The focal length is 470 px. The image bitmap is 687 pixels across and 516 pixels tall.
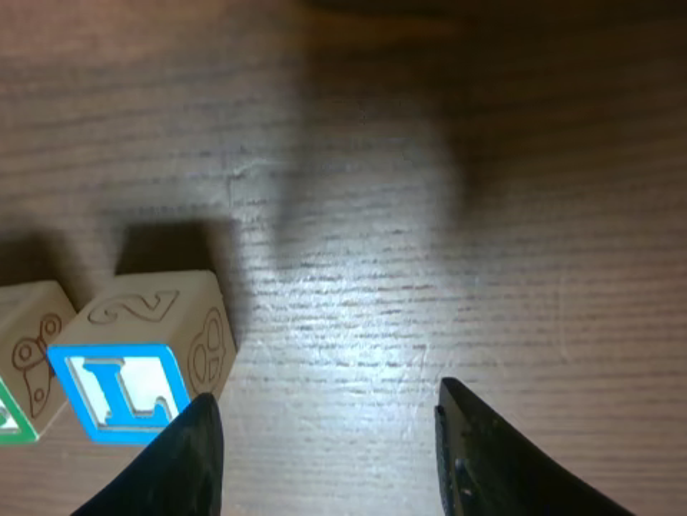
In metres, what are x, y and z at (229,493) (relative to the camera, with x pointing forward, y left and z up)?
(0.163, 0.041, -0.084)

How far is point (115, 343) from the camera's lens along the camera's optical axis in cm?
9.5

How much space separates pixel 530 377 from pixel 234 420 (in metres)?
0.09

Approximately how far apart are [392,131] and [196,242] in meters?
0.06

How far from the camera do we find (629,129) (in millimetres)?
97

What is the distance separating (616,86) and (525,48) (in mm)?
20

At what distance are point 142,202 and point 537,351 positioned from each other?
0.11 meters

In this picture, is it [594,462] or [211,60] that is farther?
[594,462]

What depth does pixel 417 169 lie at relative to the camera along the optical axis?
0.10 meters

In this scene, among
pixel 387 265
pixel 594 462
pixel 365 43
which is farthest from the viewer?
pixel 594 462

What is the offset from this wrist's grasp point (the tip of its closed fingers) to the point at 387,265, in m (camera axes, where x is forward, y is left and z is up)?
(0.021, -0.016, 0.032)

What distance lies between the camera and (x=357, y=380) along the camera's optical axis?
0.13 meters

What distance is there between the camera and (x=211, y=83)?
9.7 cm

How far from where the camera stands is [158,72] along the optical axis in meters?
0.10

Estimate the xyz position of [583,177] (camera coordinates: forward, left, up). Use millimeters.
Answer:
(102, -51, 17)

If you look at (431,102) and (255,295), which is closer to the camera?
(431,102)

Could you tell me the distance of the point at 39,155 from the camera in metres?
0.11

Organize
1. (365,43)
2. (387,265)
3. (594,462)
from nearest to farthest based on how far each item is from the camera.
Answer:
(365,43)
(387,265)
(594,462)

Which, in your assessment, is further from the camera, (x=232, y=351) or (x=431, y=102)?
(x=232, y=351)

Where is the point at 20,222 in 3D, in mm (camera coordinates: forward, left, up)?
(116, 85, 9)

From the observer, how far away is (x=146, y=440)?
0.11m

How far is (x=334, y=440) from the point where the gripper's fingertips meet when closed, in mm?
57

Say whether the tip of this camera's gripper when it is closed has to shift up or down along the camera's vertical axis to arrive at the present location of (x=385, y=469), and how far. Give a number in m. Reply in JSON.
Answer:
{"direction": "down", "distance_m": 0.034}

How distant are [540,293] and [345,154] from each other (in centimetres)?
5.9

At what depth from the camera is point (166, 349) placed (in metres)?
0.09

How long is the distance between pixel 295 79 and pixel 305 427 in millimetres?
102

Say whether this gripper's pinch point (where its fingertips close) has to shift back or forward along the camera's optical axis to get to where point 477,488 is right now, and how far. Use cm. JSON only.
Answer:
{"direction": "back", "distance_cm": 1.9}
